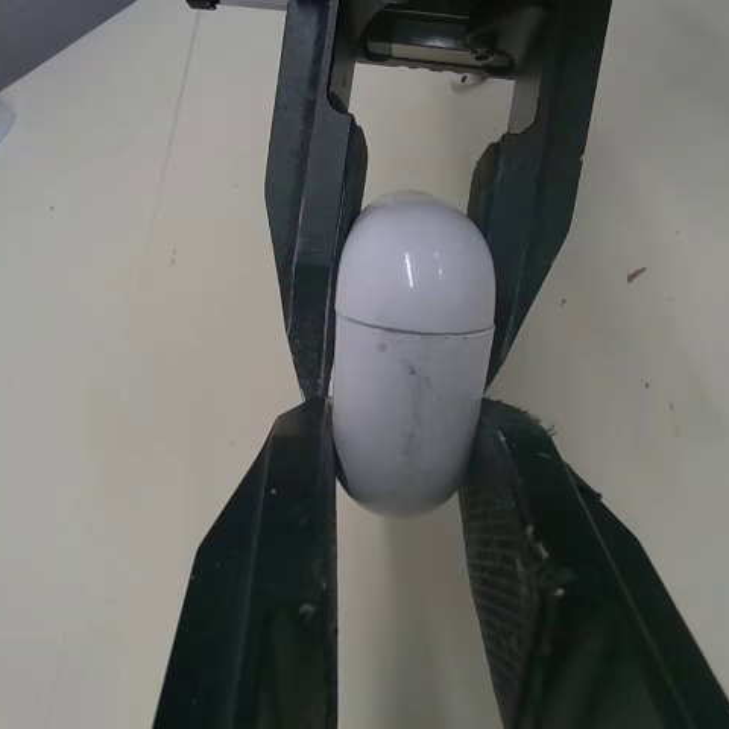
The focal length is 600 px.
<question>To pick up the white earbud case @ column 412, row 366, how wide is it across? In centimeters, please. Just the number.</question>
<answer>2.0</answer>
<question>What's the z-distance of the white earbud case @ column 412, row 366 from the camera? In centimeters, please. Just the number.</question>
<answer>7.5</answer>
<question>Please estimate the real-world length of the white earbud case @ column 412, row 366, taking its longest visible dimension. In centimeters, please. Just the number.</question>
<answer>4.5</answer>
